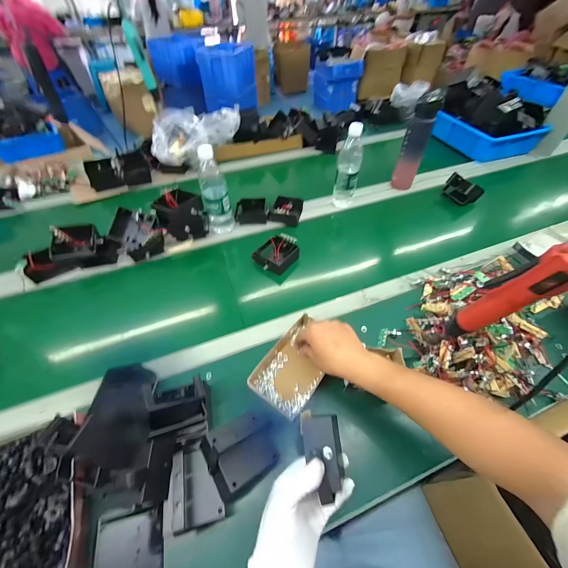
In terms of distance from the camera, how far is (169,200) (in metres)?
0.65

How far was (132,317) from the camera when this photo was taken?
853mm

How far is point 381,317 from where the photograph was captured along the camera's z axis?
0.62m

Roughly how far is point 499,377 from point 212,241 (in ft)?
2.33

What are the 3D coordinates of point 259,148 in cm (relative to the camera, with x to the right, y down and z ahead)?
(-9.5, -52.7, 101.8)

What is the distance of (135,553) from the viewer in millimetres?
335

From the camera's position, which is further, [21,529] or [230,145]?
[230,145]

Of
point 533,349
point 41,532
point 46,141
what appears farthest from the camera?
point 46,141

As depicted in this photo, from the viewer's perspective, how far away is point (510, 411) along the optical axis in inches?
12.47

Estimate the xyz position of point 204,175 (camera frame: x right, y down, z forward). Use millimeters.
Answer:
(-190, -260, 630)

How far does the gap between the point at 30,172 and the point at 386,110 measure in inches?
55.54

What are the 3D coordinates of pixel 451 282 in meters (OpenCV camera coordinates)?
(0.373, -0.004, 0.584)

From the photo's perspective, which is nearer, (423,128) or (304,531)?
(304,531)

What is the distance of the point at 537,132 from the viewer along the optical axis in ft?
3.00

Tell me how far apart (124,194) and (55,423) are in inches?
30.51

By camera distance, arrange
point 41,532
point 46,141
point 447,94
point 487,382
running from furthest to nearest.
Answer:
point 46,141 → point 447,94 → point 487,382 → point 41,532

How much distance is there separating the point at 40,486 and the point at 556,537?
2.009 ft

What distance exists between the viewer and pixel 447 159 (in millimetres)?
1091

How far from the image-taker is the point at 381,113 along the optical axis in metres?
1.18

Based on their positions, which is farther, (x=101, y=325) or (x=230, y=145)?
(x=230, y=145)

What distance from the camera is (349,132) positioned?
666 mm

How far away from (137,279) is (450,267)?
863 millimetres

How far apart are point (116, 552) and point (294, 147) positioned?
1153 mm
